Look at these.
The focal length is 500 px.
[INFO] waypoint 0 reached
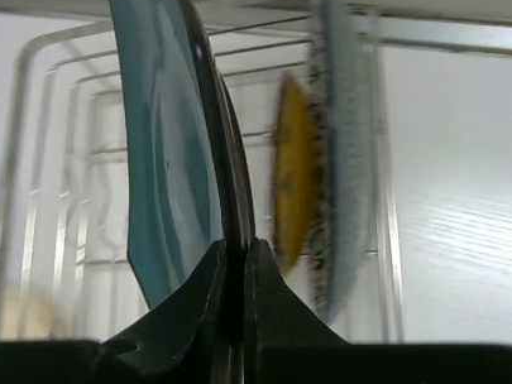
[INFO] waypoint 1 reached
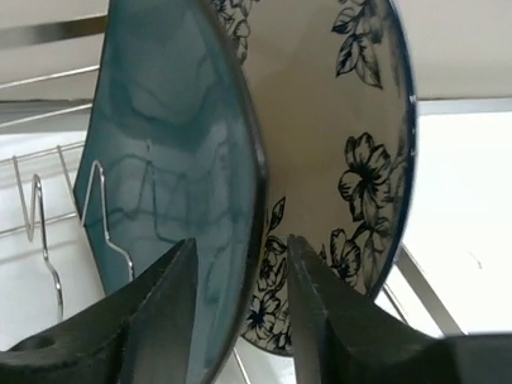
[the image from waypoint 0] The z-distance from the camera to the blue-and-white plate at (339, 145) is 21.3 centimetres.
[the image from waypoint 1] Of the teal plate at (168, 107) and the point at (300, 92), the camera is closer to the teal plate at (168, 107).
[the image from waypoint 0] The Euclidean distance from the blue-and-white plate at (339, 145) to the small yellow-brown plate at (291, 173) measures 9.1 centimetres.
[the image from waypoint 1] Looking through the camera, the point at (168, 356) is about 10.5 centimetres away.
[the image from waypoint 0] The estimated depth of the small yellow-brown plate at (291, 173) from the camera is 30.3 centimetres.
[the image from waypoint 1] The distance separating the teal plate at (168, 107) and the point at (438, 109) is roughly 34.9 centimetres.
